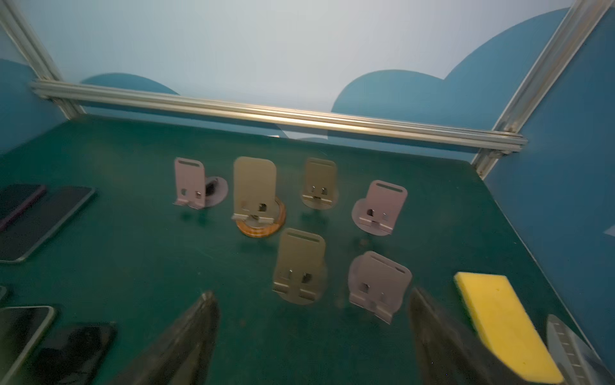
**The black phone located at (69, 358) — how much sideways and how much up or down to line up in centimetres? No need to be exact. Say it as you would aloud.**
left: twenty-seven centimetres; down: twenty centimetres

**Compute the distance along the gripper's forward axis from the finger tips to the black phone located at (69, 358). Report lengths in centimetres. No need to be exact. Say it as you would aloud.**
eight centimetres

